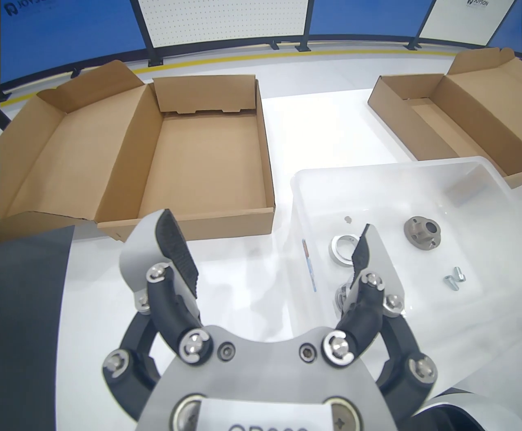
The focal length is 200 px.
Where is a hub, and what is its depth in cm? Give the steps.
Location: (419, 231)
Edge pixels: (418, 248), (426, 218)
Size in the image = sqrt((426 - 418)^2 + (248 - 218)^2) = 31 px
True size ≈ 4.6 cm
Distance = focal length * true size / size in the image = 200 * 4.6 / 31 = 29.7 cm
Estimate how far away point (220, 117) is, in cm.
41.5
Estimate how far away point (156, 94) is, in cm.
37.8
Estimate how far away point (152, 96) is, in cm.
37.6
